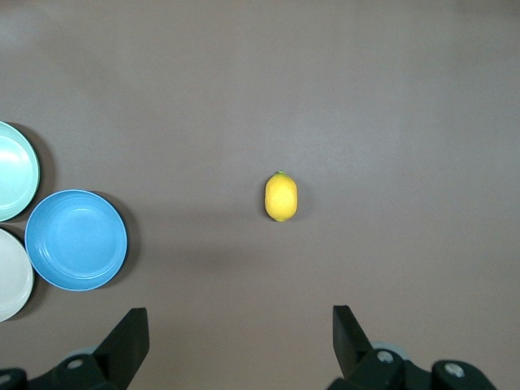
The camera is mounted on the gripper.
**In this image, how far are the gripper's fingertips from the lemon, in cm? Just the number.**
40.2

